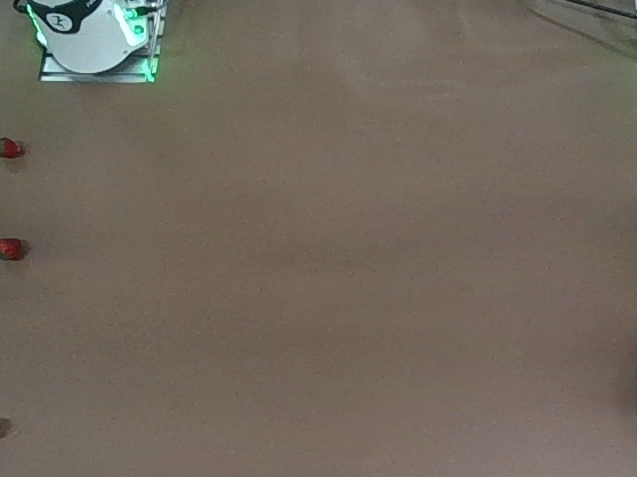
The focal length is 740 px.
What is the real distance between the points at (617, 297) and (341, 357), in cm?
42.6
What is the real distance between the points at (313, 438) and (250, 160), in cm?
47.0
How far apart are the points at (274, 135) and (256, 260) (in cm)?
22.6
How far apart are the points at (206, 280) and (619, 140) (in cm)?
69.9
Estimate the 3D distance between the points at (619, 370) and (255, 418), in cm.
53.5
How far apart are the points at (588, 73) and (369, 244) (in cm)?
48.5
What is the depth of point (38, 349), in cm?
110.6
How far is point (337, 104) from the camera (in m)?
1.23
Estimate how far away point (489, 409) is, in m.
1.07
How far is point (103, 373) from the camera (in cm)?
109.1
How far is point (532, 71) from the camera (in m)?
1.26
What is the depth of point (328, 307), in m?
1.13
